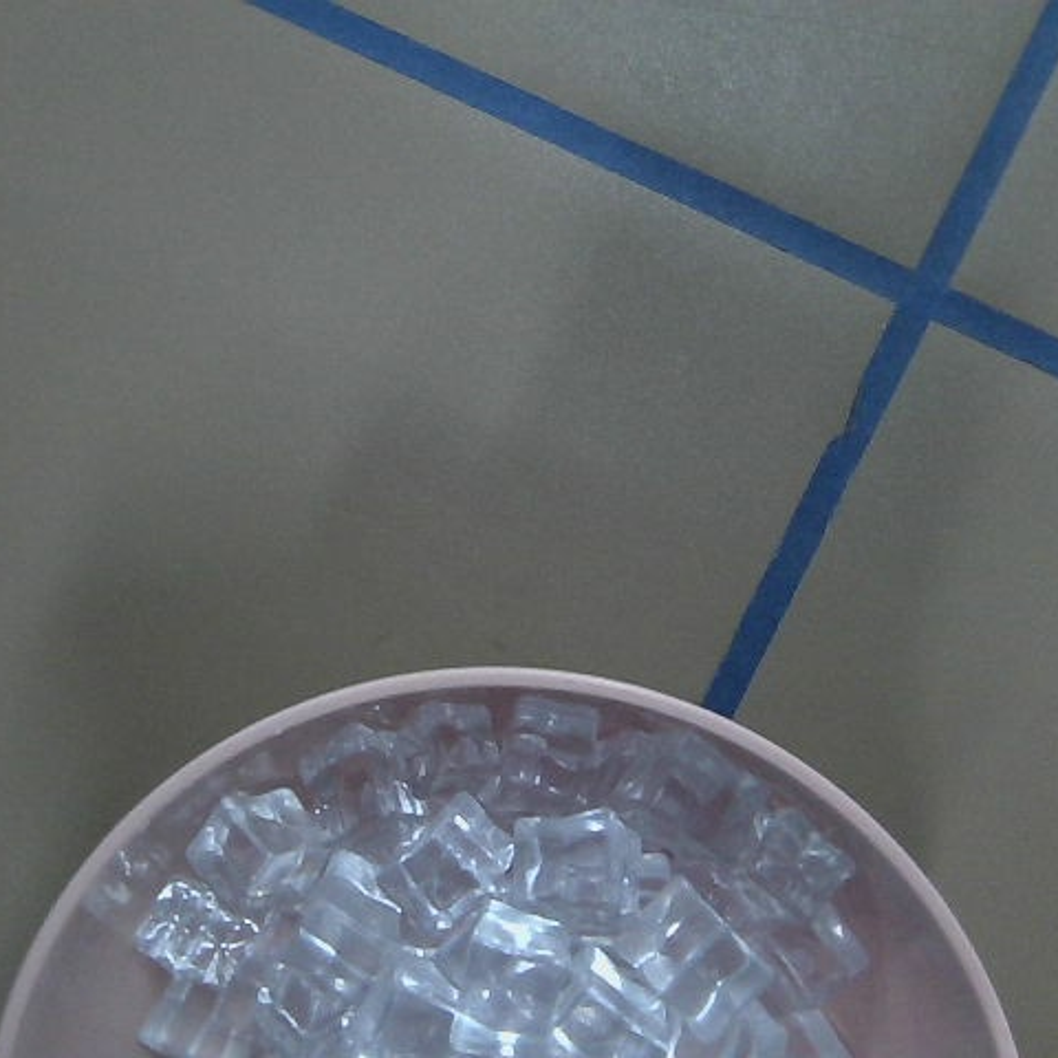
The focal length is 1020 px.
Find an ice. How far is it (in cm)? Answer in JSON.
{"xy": [576, 860], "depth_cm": 23.4}
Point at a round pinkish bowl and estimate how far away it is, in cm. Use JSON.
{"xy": [924, 1001], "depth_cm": 21.4}
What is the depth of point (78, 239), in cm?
29.4
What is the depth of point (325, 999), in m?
0.240
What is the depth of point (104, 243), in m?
0.294
